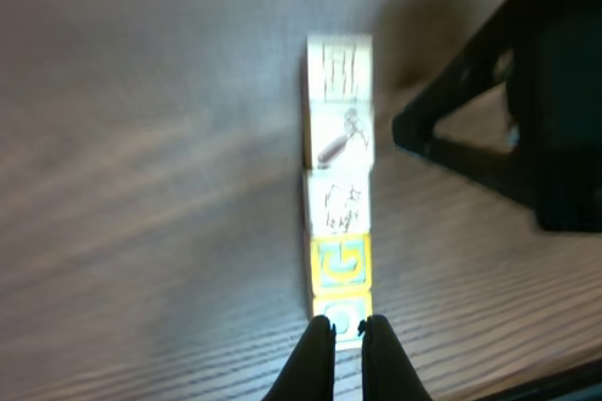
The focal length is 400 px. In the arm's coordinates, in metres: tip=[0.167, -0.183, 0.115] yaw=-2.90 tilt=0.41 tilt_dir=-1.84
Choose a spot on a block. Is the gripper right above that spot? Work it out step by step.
Block: at (339, 251)
Spot straight below the gripper: (295, 235)
Error right in the image ≈ 0.018 m
Error up in the image ≈ -0.002 m
Image right, in the arm's axes = (cos(yaw), sin(yaw)) = (cos(-2.90), sin(-2.90)) = (-0.971, -0.239)
Image up, in the arm's axes = (-sin(yaw), cos(yaw)) = (0.239, -0.971)
Move = error right * image right + error up * image up = 0.018 * (-0.971, -0.239) + (-0.002) * (0.239, -0.971) = (-0.018, -0.002) m
Goal = tip + move = (0.167, -0.183) + (-0.018, -0.002) = (0.149, -0.185) m
Length of the move = sqrt((-0.018)^2 + (-0.002)^2) = 0.018 m
Lined up (within 0.02 m)? 0.018 < 0.02, so yes
